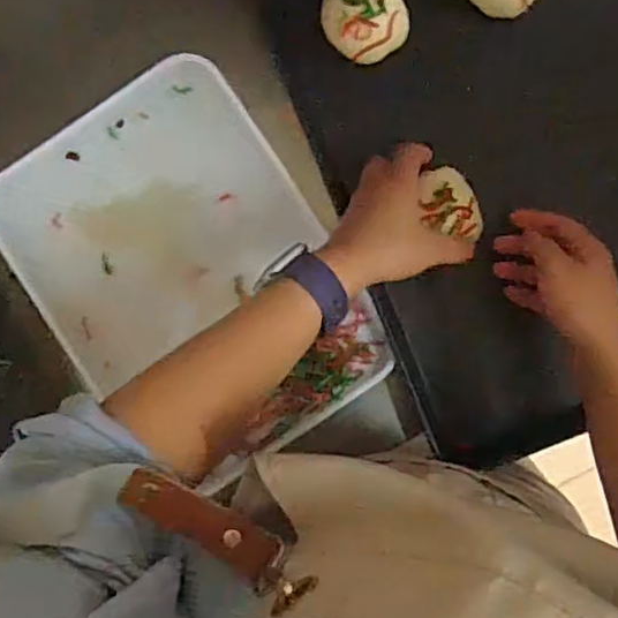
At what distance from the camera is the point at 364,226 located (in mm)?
494

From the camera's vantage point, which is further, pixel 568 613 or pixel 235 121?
pixel 235 121

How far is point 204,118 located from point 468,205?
0.23 metres

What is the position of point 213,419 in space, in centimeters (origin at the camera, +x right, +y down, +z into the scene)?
(-5.0, 5.7, 37.9)

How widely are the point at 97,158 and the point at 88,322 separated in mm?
141

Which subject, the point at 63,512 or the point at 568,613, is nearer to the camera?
the point at 568,613

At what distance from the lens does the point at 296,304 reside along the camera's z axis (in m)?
0.42

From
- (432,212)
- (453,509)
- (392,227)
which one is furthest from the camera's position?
(432,212)

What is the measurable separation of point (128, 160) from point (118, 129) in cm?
2.8

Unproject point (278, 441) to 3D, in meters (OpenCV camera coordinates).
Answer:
(-0.025, 0.109, 0.599)

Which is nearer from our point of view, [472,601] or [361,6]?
[472,601]

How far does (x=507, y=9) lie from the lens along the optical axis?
0.55 meters

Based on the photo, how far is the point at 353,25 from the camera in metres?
0.55

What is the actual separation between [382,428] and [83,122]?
40.0 centimetres

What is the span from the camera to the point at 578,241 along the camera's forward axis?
493mm

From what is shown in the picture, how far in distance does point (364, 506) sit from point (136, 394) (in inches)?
5.80

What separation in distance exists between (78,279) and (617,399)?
439 millimetres

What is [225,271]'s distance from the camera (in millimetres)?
605

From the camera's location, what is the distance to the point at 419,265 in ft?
1.62

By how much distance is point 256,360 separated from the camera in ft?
1.31

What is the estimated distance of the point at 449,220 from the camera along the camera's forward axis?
0.54 metres

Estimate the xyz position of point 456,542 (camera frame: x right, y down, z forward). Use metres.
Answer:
(0.055, 0.087, 0.265)

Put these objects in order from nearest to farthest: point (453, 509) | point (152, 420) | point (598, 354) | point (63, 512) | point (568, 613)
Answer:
point (568, 613)
point (453, 509)
point (63, 512)
point (152, 420)
point (598, 354)
